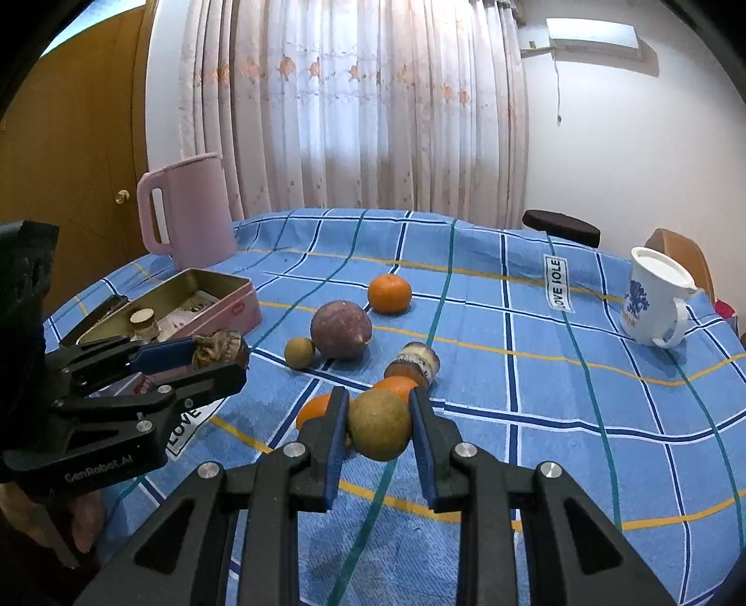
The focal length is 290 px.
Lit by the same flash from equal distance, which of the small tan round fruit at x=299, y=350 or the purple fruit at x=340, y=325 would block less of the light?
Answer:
the small tan round fruit
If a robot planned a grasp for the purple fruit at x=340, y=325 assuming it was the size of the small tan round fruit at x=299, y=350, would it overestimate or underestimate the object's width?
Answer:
underestimate
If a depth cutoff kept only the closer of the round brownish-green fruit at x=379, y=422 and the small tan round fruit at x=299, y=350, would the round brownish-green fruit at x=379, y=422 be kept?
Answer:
yes
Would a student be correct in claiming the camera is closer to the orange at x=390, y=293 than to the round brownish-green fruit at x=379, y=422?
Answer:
no
